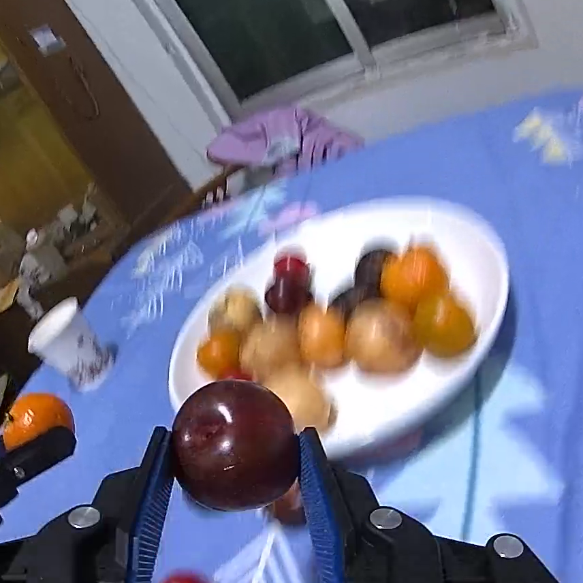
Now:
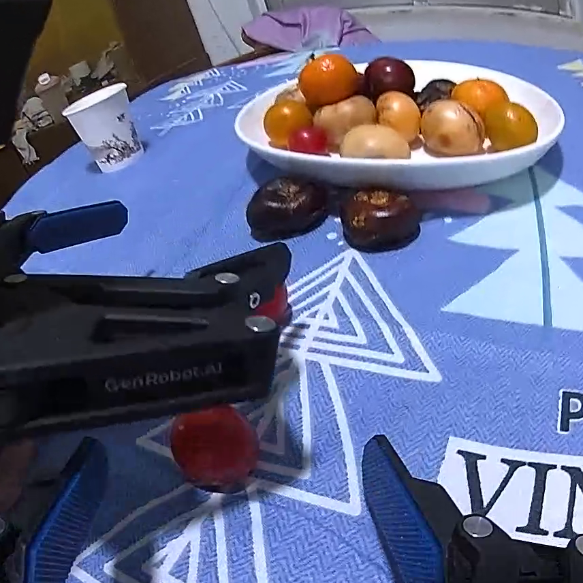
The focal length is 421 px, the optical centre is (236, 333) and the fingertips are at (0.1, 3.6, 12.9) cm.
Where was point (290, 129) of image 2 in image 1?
[222, 371]
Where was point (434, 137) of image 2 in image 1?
[361, 361]
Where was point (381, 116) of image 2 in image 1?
[302, 345]
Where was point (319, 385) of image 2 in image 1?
out of view
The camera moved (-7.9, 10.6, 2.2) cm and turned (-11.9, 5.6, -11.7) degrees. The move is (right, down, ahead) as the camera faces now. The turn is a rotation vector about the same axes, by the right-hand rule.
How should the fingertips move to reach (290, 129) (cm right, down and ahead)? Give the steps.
Match in image 1: (222, 371)
Lens distortion: too large to triangulate
Depth ≈ 27.6 cm
Right of the camera ≈ 3.9 cm
Down from the camera ≈ -14.7 cm
Offset = (right, down, depth) - fingertips = (3.9, -14.7, 27.6) - (0.1, 3.6, 12.9) = (3.8, -18.3, 14.7) cm
Between the fingers? no
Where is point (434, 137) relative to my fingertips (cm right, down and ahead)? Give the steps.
Match in image 1: (361, 361)
Lens distortion: too large to triangulate
Depth ≈ 22.8 cm
Right of the camera ≈ 12.8 cm
Down from the camera ≈ -12.6 cm
Offset = (right, down, depth) - fingertips = (12.8, -12.6, 22.8) - (0.1, 3.6, 12.9) = (12.7, -16.2, 9.9) cm
Between the fingers? no
